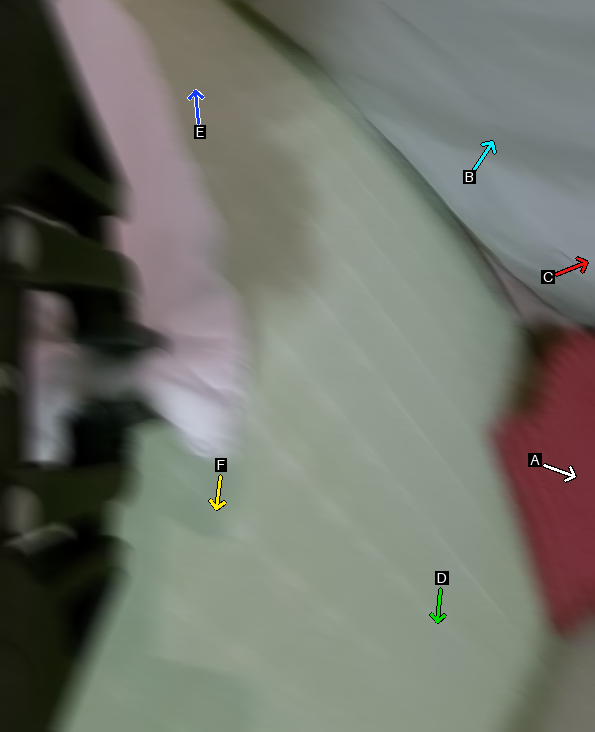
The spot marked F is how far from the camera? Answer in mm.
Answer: That's 188 mm.
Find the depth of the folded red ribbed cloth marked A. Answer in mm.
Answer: Close to 372 mm.
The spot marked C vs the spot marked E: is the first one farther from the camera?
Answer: yes
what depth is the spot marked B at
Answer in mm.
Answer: 359 mm or so.
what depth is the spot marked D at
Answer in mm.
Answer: Roughly 257 mm.
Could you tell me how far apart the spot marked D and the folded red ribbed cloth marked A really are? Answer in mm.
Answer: Close to 216 mm.
